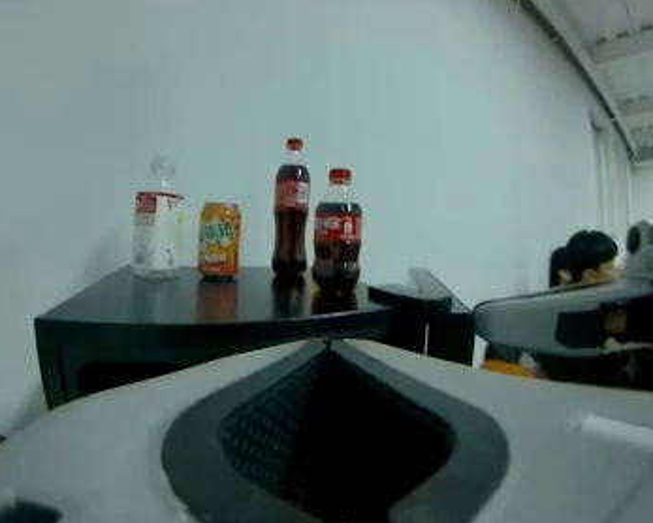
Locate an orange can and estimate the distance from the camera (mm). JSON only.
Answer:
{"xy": [219, 239], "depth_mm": 404}

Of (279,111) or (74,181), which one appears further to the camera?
(279,111)

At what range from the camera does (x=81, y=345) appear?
187 mm

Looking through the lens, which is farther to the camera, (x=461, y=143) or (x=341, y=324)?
(x=461, y=143)

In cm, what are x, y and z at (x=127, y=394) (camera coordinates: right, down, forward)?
(-5.5, 4.0, 7.0)

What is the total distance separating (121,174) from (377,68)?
77.9 cm

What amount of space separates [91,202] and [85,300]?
14.23 inches

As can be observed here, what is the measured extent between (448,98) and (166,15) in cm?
99.1

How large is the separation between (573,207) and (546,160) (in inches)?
26.02

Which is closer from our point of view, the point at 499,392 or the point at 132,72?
the point at 499,392

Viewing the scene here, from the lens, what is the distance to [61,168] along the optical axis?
42.1 centimetres

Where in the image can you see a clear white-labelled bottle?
(159, 222)

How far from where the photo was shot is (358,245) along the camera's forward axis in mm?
345

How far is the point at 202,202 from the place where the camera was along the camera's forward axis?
1.895 feet

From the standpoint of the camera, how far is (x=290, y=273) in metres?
0.478

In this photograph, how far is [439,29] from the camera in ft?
2.877

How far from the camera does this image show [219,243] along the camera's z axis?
0.405 m

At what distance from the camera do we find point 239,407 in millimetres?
71

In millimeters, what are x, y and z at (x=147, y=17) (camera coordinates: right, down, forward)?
(-419, -536, 431)
